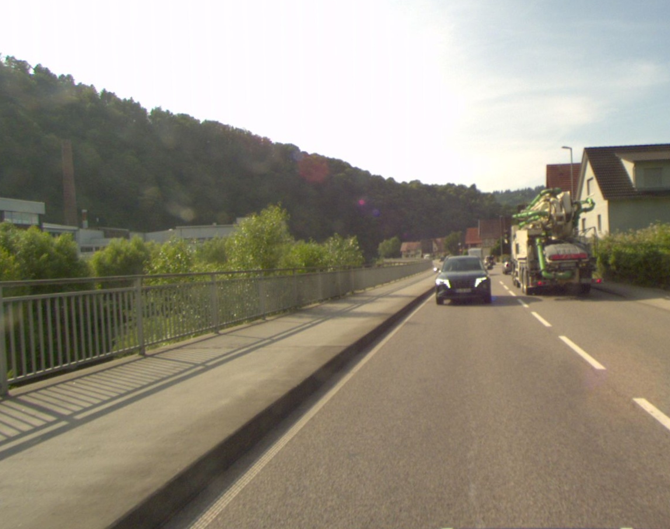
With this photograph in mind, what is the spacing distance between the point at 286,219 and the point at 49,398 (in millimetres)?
9882

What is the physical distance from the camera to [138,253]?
59871 mm

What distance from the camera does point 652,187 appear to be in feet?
106

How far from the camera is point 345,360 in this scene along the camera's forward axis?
8391 mm

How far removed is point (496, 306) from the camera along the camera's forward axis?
17.1 meters

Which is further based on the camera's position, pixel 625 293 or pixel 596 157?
pixel 596 157

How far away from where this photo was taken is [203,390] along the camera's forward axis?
6.79 metres

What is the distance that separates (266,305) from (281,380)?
6671 mm

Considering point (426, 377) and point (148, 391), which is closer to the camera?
point (148, 391)

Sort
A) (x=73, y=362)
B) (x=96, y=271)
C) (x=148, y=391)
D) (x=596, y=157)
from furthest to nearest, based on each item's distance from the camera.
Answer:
1. (x=96, y=271)
2. (x=596, y=157)
3. (x=73, y=362)
4. (x=148, y=391)

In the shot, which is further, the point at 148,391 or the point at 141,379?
the point at 141,379

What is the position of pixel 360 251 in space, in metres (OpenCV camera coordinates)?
(1.24, -0.54, 21.55)

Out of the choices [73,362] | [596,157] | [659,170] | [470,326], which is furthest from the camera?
[596,157]

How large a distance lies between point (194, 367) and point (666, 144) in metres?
39.6

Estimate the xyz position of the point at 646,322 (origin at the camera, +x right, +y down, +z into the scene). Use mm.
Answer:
(7344, 1378, 11277)

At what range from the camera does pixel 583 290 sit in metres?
17.0

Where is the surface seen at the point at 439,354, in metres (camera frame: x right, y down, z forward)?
(1.87, 1.56, 9.08)

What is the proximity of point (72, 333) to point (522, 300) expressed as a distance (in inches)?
592

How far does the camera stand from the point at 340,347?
9.25 metres

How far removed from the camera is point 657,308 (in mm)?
13458

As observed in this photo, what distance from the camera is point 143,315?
8.86 m

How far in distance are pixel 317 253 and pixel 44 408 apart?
45.2 feet

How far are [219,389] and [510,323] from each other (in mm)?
8003
